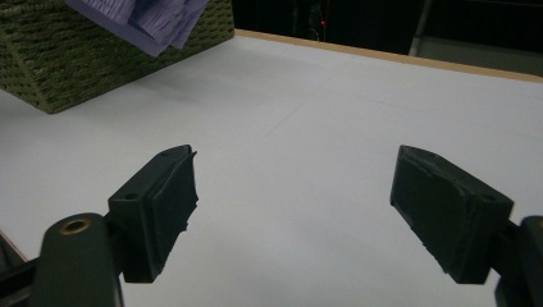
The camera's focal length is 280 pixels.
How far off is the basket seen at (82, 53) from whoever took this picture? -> 35.7 cm
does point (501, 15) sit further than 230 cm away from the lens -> No
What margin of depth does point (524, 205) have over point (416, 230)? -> 12.7 cm
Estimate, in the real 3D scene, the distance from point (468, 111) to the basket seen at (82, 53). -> 48.4 cm
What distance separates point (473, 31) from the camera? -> 138.3 cm
